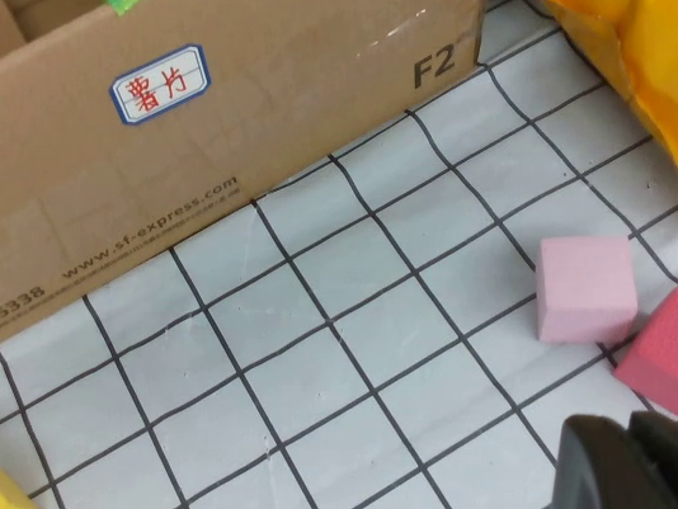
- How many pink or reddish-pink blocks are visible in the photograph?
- Two such blocks are visible.
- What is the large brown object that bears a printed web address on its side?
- A cardboard box
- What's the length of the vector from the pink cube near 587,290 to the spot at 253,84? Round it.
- approximately 0.17 meters
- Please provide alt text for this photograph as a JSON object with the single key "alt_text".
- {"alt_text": "A white surface with black grid lines, with pink blocks on the right and a large brown item along the top left."}
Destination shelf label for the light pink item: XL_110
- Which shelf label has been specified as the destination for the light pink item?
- XL_110
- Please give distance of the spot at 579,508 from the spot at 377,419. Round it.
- approximately 0.25 meters
